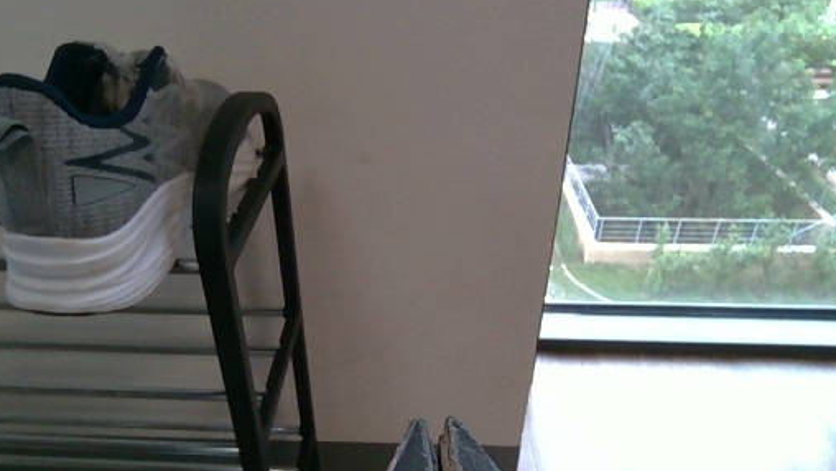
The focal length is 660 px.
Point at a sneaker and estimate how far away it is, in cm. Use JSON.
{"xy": [96, 142], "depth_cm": 28.8}
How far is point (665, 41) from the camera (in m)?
0.878
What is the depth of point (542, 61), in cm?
47.1
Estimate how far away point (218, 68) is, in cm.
47.5
